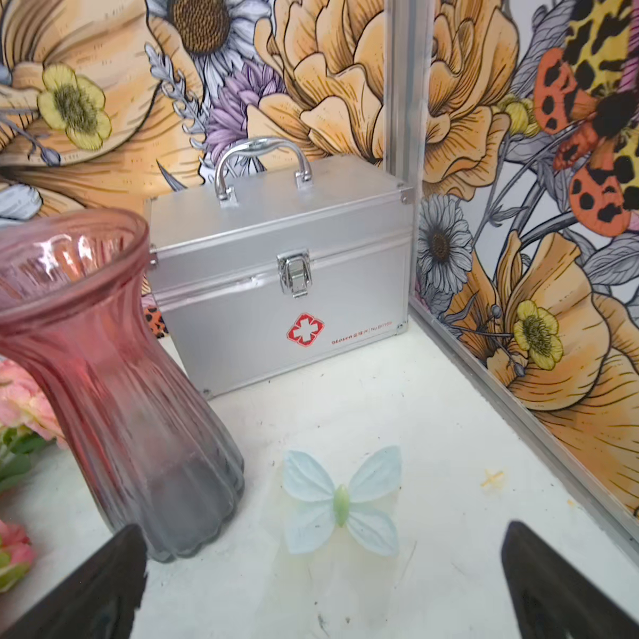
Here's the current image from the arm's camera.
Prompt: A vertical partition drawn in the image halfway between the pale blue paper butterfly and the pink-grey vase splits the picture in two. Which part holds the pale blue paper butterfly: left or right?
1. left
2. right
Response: 2.

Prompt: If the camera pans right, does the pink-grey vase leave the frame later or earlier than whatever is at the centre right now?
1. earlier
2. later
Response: 1.

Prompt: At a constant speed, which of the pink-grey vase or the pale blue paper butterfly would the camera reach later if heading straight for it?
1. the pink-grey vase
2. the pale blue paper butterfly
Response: 2.

